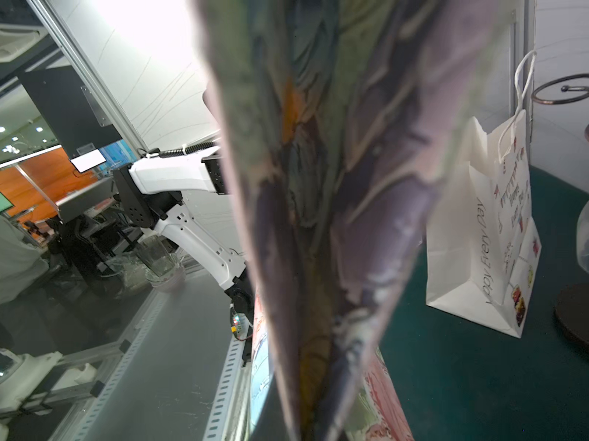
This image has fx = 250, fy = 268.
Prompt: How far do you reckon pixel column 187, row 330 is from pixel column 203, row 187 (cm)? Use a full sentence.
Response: The distance from pixel column 187, row 330 to pixel column 203, row 187 is 47.5 cm.

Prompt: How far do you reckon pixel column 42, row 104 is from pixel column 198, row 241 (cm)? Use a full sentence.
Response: The distance from pixel column 42, row 104 to pixel column 198, row 241 is 63.0 cm.

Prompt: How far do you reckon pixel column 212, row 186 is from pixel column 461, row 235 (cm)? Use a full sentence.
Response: The distance from pixel column 212, row 186 to pixel column 461, row 235 is 39.6 cm.

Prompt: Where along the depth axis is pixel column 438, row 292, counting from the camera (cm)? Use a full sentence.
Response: The depth of pixel column 438, row 292 is 46.8 cm.

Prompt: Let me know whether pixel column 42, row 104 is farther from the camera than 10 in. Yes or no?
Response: yes

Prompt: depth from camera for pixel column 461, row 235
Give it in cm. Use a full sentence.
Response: Pixel column 461, row 235 is at a depth of 38.6 cm.

